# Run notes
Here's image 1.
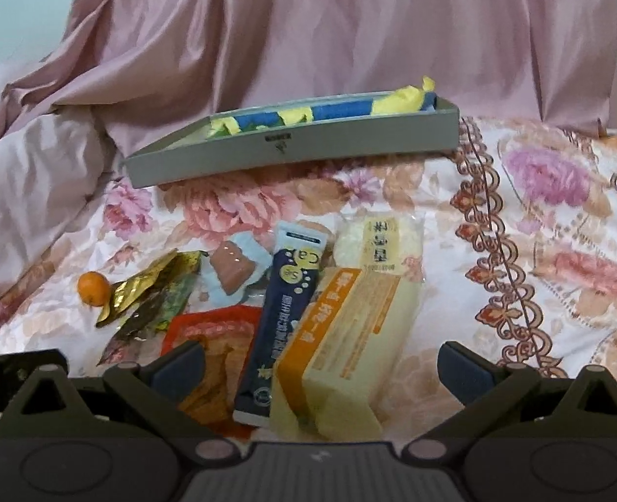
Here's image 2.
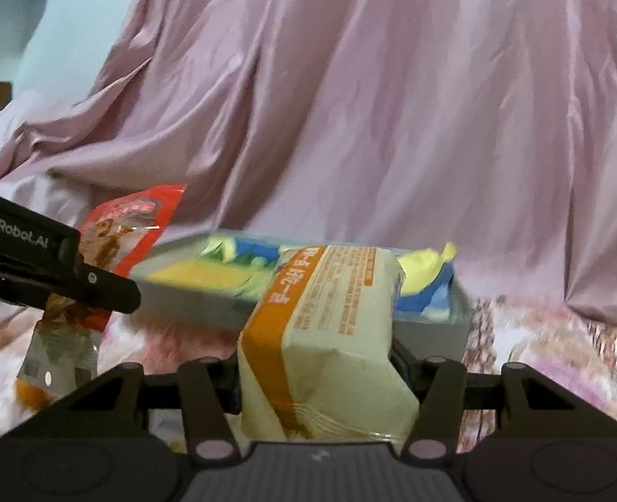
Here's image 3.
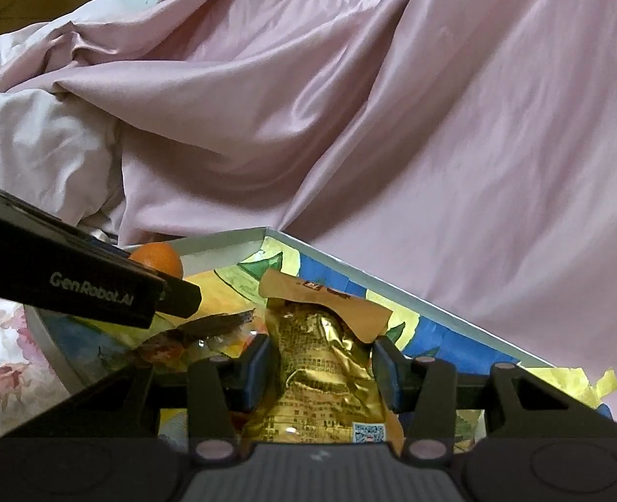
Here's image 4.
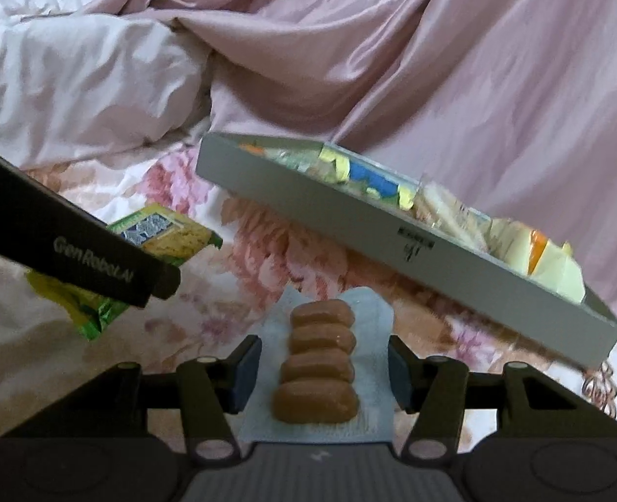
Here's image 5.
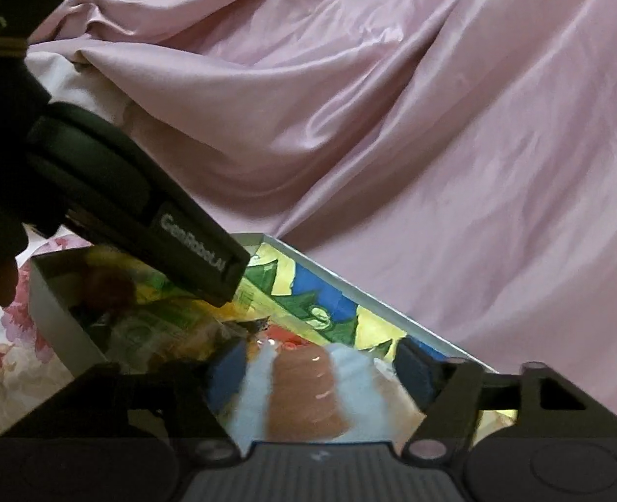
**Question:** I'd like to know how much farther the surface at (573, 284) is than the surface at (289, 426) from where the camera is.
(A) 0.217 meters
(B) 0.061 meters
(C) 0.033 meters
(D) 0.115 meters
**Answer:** (A)

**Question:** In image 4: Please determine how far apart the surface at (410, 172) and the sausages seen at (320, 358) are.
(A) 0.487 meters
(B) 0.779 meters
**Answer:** (A)

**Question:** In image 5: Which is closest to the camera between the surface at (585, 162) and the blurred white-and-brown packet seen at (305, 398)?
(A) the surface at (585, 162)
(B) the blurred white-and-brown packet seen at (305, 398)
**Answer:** (B)

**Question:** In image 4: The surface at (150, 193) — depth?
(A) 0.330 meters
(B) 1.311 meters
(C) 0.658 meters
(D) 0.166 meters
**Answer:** (A)

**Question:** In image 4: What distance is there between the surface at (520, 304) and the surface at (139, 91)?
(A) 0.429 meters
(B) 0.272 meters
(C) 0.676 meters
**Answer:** (A)

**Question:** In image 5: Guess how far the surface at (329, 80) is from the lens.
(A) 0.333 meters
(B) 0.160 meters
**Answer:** (A)

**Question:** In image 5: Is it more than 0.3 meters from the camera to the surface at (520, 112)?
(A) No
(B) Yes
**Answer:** (B)

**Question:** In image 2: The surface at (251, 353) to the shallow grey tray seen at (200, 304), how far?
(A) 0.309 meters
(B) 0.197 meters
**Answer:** (B)

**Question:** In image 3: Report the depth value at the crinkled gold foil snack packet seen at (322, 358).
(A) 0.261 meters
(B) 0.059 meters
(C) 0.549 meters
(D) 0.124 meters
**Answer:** (D)

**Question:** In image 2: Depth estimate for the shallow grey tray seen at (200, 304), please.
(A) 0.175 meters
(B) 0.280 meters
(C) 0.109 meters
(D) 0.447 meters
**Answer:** (B)

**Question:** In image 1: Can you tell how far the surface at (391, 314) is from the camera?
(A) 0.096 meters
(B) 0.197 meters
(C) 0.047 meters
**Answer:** (B)

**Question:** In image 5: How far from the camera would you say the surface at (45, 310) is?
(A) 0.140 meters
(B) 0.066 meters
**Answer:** (A)

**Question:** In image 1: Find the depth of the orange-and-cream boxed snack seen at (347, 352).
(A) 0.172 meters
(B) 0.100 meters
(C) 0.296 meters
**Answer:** (A)

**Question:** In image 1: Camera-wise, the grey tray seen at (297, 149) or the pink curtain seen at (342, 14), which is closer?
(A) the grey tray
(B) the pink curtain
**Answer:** (A)

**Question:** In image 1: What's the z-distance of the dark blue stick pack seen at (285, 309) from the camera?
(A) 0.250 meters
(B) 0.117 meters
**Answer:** (A)

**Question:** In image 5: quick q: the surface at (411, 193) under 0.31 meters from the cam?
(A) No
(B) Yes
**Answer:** (A)

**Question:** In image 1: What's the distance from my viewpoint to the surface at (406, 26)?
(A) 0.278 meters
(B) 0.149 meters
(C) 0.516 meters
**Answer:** (C)

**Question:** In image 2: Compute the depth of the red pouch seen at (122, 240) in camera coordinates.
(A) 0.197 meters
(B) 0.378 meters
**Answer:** (A)

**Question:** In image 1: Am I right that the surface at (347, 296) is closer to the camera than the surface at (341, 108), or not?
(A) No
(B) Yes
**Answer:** (B)

